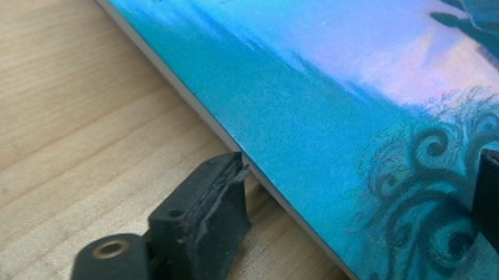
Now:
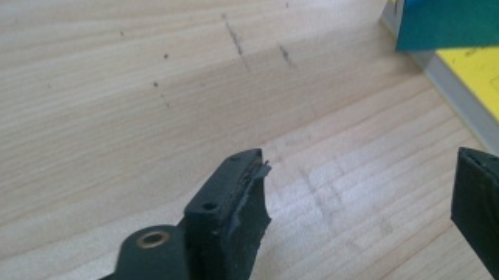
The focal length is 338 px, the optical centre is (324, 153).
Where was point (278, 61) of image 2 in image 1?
out of view
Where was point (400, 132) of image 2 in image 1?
[168, 152]
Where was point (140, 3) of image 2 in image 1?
out of view
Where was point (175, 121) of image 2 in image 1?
out of view
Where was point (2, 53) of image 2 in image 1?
out of view
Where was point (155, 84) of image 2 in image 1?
out of view
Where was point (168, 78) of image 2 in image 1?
out of view
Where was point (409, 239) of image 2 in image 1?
out of view
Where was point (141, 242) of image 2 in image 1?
on the gripper
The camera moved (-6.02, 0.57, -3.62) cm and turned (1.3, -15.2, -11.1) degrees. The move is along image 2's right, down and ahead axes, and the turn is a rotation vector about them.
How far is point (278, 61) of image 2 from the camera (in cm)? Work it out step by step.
Same point in image 1: out of view, so can't triangulate
Depth by eye ≈ 17.6 cm
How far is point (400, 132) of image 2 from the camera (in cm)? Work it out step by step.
Same point in image 1: (168, 152)
Lens distortion: small
Without the rotation = (168, 152) rotated by (-1.3, 15.2, 11.1) degrees = (269, 140)
Shift in x = 269 - 400 = -131 px
Pixels from centre = 269 - 324 = -55 px
Depth = (focal length * move right - pixels from centre * move ahead) / shift = (338 * (-6.02) - (-55) * (-3.62)) / (-131) = (-2034.76 - 199.1) / (-131) = -2233.86 / (-131) = 17.1 cm
